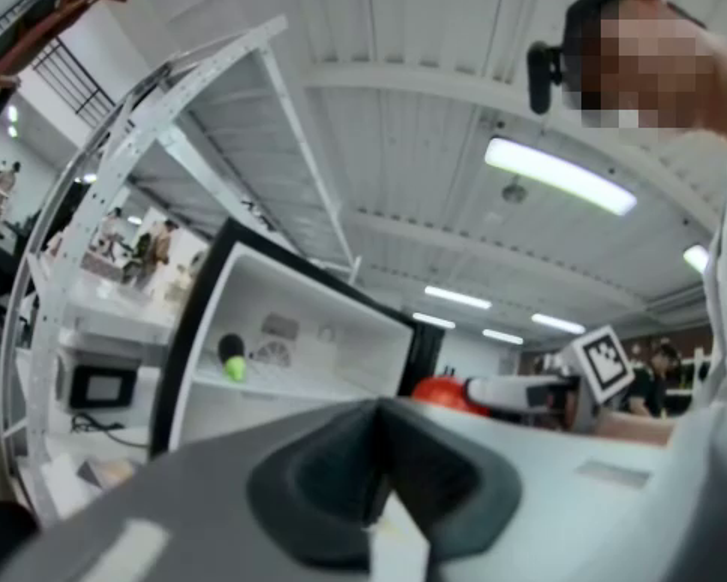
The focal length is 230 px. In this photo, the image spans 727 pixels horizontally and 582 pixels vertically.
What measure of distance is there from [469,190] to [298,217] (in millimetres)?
1658

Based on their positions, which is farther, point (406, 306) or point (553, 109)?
point (406, 306)

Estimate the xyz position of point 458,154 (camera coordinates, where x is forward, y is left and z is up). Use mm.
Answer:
(1657, -805, 1171)

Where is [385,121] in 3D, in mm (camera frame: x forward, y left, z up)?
(1592, -167, 1399)

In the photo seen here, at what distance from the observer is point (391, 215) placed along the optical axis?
287.7 centimetres

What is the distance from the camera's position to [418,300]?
208.96 inches

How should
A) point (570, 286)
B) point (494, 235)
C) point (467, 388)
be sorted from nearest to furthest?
point (467, 388) < point (494, 235) < point (570, 286)

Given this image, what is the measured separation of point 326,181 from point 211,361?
2.221 metres

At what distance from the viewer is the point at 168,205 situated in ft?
2.589

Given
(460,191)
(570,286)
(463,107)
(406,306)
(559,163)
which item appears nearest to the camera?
(559,163)

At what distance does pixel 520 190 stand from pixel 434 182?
3.003 feet

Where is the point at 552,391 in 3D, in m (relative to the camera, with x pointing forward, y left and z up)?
(0.164, -0.176, -0.097)

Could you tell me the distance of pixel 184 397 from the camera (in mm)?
201

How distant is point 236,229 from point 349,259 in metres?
1.733

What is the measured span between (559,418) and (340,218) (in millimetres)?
2792

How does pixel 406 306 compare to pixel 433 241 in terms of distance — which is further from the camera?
pixel 406 306

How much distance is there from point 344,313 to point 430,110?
5.723 ft

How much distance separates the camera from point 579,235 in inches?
73.08

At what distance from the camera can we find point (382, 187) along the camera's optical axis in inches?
94.66

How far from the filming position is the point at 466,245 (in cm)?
279.2

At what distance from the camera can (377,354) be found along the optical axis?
508 millimetres

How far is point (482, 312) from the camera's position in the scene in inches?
192.00

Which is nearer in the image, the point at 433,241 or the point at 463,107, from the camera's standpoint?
the point at 463,107
